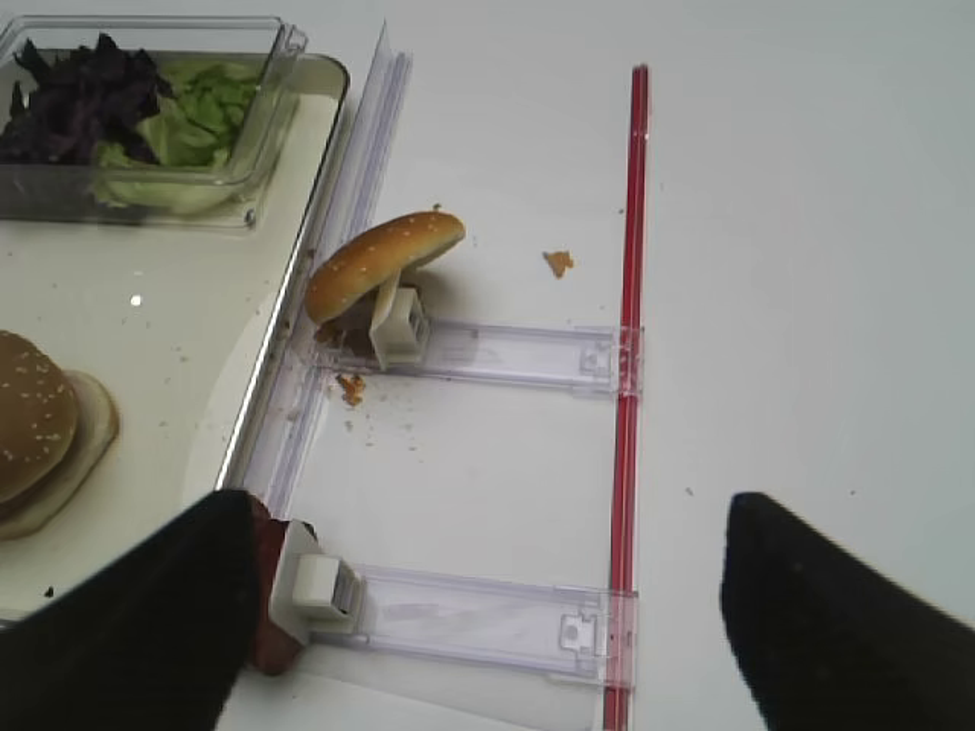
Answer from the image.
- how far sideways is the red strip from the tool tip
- 7.7 cm right
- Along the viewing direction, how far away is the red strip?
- About 40.1 cm
